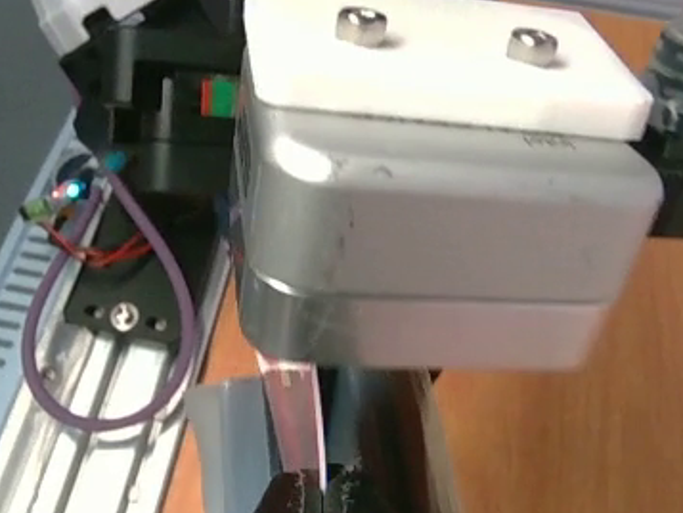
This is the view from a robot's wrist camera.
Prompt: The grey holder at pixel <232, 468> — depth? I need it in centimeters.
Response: 17.7 cm.

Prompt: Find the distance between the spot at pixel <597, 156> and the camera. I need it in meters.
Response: 0.078 m.

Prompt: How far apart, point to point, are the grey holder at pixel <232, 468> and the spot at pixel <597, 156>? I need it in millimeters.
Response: 127 mm.

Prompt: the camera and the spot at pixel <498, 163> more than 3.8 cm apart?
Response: Yes.

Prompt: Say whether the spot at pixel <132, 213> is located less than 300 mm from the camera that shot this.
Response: No.

